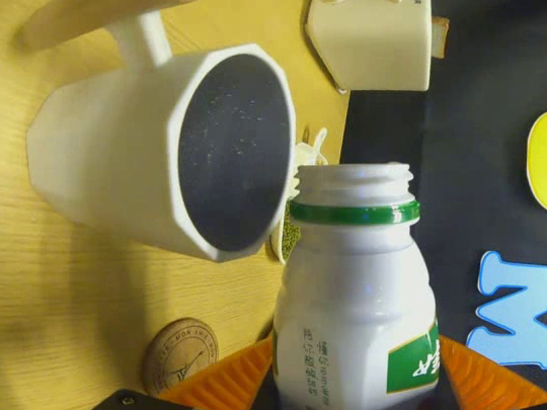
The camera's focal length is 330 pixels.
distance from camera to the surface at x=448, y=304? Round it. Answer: About 25 in from the camera.
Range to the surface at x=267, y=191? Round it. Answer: 5 in from the camera.
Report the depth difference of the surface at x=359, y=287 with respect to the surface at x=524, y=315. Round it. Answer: Depth difference is -19 in.
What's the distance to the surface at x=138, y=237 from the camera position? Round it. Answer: Depth: 4 in.
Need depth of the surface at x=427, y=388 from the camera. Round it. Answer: Roughly 3 in from the viewpoint.
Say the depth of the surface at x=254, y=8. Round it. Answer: I'd say 10 in.
